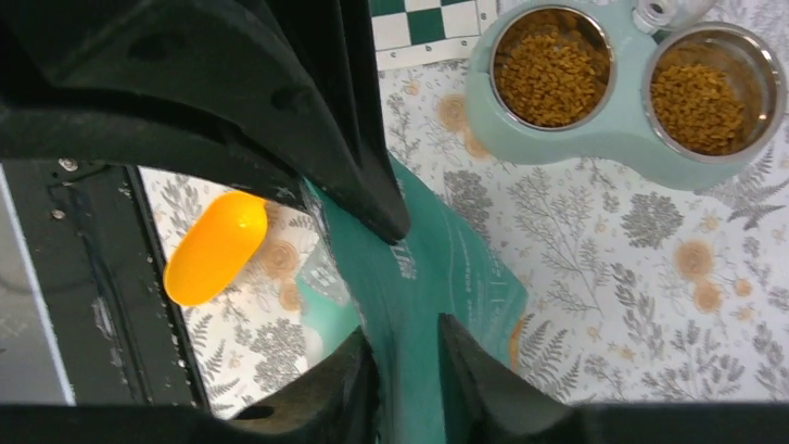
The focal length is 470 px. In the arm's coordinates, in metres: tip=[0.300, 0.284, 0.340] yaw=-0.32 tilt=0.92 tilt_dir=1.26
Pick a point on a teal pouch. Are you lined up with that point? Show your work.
Teal pouch: pixel (417, 279)
Where the gripper would land if it went straight down: (411, 322)
Gap right in the image ~ 0.002 m
Gap up in the image ~ 0.014 m
Image right, in the arm's axes = (cos(yaw), sin(yaw)) = (cos(-0.32), sin(-0.32)) = (0.949, -0.315)
Image up, in the arm's axes = (-sin(yaw), cos(yaw)) = (0.315, 0.949)
Move = gap right * image right + gap up * image up = 0.002 * (0.949, -0.315) + 0.014 * (0.315, 0.949) = (0.006, 0.013) m
Target = tip + move = (0.300, 0.284) + (0.006, 0.013) = (0.306, 0.297) m
Distance to move = sqrt(0.006**2 + 0.013**2) = 0.014 m
Lined up (within 0.02 m)? 0.014 < 0.02, so yes
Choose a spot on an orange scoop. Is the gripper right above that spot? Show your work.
Orange scoop: pixel (225, 236)
Where the gripper would land if it went straight down: (411, 322)
Gap right in the image ~ -0.192 m
Gap up in the image ~ 0.064 m
Image right, in the arm's axes = (cos(yaw), sin(yaw)) = (cos(-0.32), sin(-0.32)) = (0.949, -0.315)
Image up, in the arm's axes = (-sin(yaw), cos(yaw)) = (0.315, 0.949)
Move = gap right * image right + gap up * image up = -0.192 * (0.949, -0.315) + 0.064 * (0.315, 0.949) = (-0.162, 0.121) m
Target = tip + move = (0.300, 0.284) + (-0.162, 0.121) = (0.138, 0.405) m
Distance to move = sqrt((-0.162)**2 + 0.121**2) = 0.202 m
Lined up (within 0.02 m)? 0.202 >= 0.02, so no
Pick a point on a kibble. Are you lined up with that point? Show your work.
Kibble: pixel (551, 75)
Where the gripper would land if it went straight down: (411, 322)
Gap right in the image ~ 0.128 m
Gap up in the image ~ 0.215 m
Image right, in the arm's axes = (cos(yaw), sin(yaw)) = (cos(-0.32), sin(-0.32)) = (0.949, -0.315)
Image up, in the arm's axes = (-sin(yaw), cos(yaw)) = (0.315, 0.949)
Move = gap right * image right + gap up * image up = 0.128 * (0.949, -0.315) + 0.215 * (0.315, 0.949) = (0.189, 0.164) m
Target = tip + move = (0.300, 0.284) + (0.189, 0.164) = (0.489, 0.448) m
Distance to move = sqrt(0.189**2 + 0.164**2) = 0.250 m
Lined up (within 0.02 m)? 0.250 >= 0.02, so no
